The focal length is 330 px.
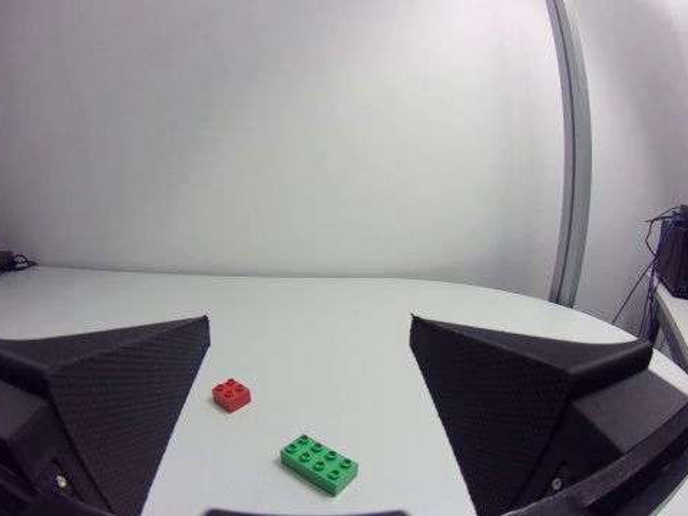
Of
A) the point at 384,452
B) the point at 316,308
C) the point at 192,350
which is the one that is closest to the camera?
the point at 192,350

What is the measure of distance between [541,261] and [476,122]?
0.452 meters

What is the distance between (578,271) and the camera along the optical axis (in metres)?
0.584

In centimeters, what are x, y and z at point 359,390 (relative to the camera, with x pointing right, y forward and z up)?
(2.0, 37.1, -16.0)

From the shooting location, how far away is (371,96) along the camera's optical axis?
0.695 m

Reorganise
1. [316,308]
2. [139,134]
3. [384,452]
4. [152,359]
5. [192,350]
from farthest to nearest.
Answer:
[139,134], [316,308], [384,452], [192,350], [152,359]

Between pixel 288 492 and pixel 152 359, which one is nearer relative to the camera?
pixel 152 359

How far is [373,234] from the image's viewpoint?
2.609ft

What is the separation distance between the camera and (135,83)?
2.062 feet

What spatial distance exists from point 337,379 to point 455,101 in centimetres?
68.6

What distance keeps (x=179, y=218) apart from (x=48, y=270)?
528mm

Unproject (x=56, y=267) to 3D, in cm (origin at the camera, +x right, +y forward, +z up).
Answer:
(-90.6, 73.8, -4.4)

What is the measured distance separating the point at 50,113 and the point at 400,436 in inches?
46.07

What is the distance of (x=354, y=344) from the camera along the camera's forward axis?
481 mm

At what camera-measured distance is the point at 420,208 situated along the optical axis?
2.580 ft

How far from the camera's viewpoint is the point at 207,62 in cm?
63.5

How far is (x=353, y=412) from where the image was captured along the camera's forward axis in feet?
1.089

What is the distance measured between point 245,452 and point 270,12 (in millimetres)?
857

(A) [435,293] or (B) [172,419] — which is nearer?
(B) [172,419]

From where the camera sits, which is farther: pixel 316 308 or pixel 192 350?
pixel 316 308

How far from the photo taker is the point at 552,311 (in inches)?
22.74

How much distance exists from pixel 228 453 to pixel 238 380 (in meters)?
0.127

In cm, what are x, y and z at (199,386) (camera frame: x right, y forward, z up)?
(-17.3, 35.1, -16.0)
